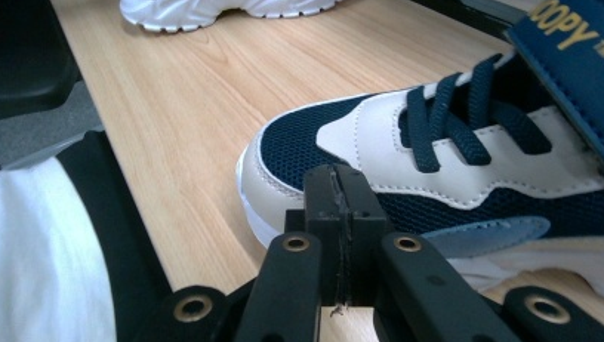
Input: The point at (240, 153) and the point at (428, 253): distance? [centimeters] Return JSON.
Output: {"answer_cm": 14.1}
Input: Depth order question: does the point at (107, 128) come after the point at (428, 253) going away from the camera? Return JSON.
Output: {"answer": true}
Input: Quick one: depth of the point at (240, 153)? [centimeters] Return JSON.
Output: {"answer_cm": 19.1}
Input: Distance of the point at (62, 122) from the lens? [centimeters] Return JSON.
Output: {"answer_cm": 122.0}
Input: How far is the point at (558, 172) from where the picture was taken? [centimeters] Return JSON.
Output: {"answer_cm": 10.4}
Input: I'm wondering how far the point at (169, 145) is from the point at (107, 128). [centimeters] Return JSON.
Output: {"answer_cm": 5.2}
Input: Please give distance of the point at (62, 122) from the point at (151, 129). [centimeters] Return JSON.
Output: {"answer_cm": 130.4}
Input: How far is the point at (169, 145) from where the picture was taken? [centimeters] Return JSON.
Output: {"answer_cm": 19.9}
